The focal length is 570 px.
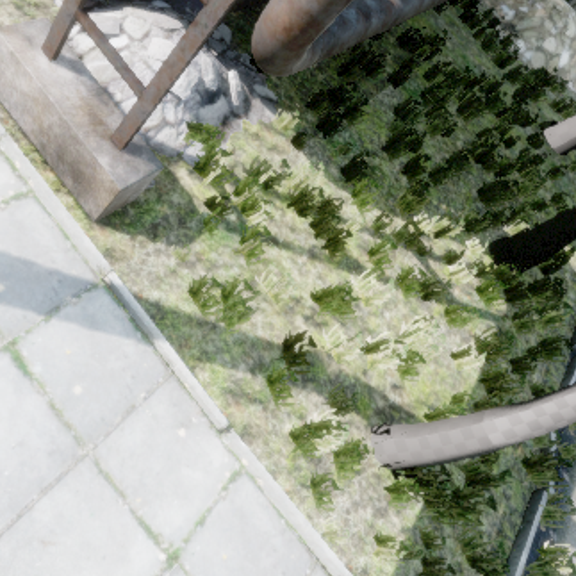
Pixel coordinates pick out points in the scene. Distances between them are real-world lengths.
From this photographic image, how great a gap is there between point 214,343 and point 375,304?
2.30 meters

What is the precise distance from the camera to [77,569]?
12.6 feet

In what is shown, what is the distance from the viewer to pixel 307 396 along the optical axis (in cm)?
583

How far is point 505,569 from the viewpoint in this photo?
630 cm

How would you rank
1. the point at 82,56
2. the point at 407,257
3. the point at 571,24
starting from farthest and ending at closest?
the point at 571,24
the point at 407,257
the point at 82,56

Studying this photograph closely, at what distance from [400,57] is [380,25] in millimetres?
2978

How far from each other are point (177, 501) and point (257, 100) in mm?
4957

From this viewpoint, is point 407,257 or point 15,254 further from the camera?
point 407,257

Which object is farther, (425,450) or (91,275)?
(425,450)

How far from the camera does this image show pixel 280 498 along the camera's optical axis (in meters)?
4.99

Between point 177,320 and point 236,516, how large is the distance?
1.69 m

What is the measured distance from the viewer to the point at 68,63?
4.70m

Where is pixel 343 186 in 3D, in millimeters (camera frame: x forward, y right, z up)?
(7733, 693, 1384)

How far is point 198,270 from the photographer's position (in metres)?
5.55

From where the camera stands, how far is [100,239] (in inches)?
194

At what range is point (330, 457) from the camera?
225 inches

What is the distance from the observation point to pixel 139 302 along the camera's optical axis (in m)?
4.96

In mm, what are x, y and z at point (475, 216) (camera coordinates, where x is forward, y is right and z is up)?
(9103, 2748, 1123)

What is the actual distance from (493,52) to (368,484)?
11.2 m

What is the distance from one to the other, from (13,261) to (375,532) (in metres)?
4.10

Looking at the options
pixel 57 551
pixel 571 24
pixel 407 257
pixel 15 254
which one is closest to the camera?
pixel 57 551

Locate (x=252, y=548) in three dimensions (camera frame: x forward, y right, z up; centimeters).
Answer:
(480, -33, -207)

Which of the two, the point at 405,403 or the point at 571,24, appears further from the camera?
the point at 571,24
